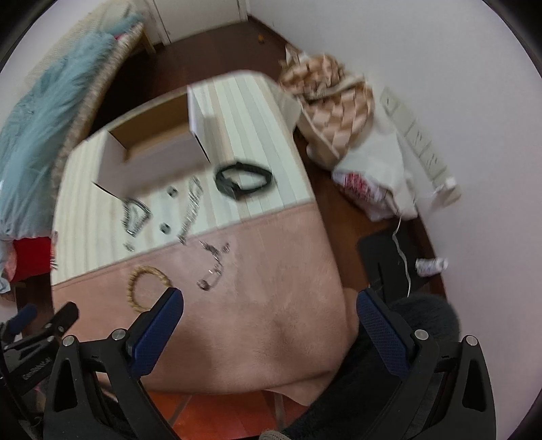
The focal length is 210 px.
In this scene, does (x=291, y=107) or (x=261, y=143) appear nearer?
(x=261, y=143)

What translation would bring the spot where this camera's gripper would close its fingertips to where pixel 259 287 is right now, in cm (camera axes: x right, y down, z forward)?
(-1.3, 3.3, 11.8)

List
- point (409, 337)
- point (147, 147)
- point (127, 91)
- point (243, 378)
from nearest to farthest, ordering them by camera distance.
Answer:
point (409, 337) < point (243, 378) < point (147, 147) < point (127, 91)

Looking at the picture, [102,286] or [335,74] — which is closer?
[102,286]

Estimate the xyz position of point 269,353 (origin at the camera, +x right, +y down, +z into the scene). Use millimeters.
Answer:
(0, 150, 224)

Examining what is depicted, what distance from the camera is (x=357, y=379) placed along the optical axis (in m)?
0.18

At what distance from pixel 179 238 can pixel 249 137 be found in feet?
0.62

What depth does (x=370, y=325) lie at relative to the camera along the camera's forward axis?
87 millimetres

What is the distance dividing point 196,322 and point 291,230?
171mm

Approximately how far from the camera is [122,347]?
5.5cm

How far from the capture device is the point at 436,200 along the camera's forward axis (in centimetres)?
51.2

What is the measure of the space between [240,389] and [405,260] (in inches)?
26.82

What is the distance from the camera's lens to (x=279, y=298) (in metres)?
0.24

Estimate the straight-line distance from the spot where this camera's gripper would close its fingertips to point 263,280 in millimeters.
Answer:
123

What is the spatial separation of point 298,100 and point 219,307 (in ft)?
2.30

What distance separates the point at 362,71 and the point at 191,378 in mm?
1020

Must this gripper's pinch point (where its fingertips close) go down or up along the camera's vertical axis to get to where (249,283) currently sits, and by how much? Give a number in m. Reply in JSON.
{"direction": "down", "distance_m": 0.028}

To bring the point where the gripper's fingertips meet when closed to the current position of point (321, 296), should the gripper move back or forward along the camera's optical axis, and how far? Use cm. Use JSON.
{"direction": "forward", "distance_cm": 11.1}

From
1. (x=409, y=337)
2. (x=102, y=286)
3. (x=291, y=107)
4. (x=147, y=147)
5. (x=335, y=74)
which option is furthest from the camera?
(x=335, y=74)

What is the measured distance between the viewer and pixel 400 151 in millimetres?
573

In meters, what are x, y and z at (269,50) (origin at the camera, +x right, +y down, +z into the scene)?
(-0.002, -1.287, 1.084)

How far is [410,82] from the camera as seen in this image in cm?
40.2

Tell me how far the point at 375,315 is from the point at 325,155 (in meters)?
0.65

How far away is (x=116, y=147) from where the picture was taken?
0.29 metres

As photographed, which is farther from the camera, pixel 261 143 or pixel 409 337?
pixel 261 143

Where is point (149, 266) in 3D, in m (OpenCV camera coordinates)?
(-0.172, 0.052, 0.261)

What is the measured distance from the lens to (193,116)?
24.1cm
